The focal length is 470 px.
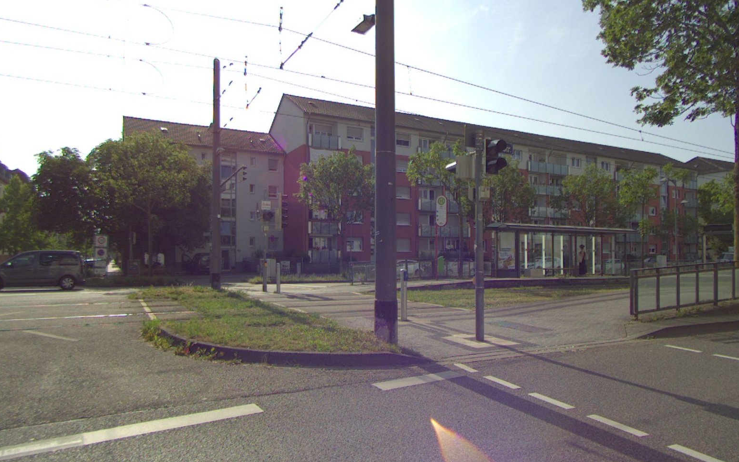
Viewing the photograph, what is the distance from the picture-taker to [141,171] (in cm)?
2697

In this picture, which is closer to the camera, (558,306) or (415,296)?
(558,306)

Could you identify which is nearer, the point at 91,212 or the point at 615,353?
the point at 615,353

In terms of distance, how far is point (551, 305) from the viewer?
11.3 m

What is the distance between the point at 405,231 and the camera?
49.2 metres

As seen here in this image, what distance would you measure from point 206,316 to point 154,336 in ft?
7.38

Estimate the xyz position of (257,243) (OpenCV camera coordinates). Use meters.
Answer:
(-11.32, 1.25, 46.93)

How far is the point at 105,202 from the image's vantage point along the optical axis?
31191 mm

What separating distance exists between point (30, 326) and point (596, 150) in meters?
68.0

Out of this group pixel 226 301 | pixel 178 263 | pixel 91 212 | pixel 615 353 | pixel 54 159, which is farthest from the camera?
pixel 178 263

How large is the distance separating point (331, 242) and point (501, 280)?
26694mm

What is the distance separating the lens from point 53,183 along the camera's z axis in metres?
30.5

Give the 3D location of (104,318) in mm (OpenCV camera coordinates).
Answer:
(-5659, 1786, 9682)

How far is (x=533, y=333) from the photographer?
8465 millimetres

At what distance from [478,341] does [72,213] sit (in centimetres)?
3340

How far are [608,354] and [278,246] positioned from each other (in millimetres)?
42903

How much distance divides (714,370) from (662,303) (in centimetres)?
417

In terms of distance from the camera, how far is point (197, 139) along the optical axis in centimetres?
4420

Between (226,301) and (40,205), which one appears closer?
(226,301)

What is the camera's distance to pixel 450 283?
19.2m

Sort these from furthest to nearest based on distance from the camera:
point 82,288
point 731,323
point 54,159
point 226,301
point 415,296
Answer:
point 54,159
point 82,288
point 415,296
point 226,301
point 731,323

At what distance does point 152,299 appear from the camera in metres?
13.6

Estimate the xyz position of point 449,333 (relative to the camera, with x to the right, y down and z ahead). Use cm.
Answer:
(139, 173, 834)
